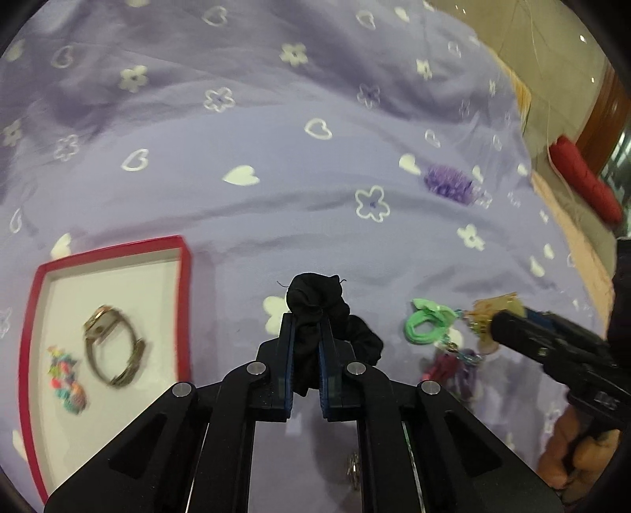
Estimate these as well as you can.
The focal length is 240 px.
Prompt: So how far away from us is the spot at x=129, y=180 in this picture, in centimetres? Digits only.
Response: 21.6

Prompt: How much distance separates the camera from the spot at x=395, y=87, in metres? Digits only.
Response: 0.327

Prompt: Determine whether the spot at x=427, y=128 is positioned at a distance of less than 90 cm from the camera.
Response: yes

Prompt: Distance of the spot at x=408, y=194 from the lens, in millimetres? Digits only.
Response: 263

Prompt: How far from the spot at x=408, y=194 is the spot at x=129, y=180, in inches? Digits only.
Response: 12.9

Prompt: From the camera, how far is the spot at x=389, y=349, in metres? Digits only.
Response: 0.178

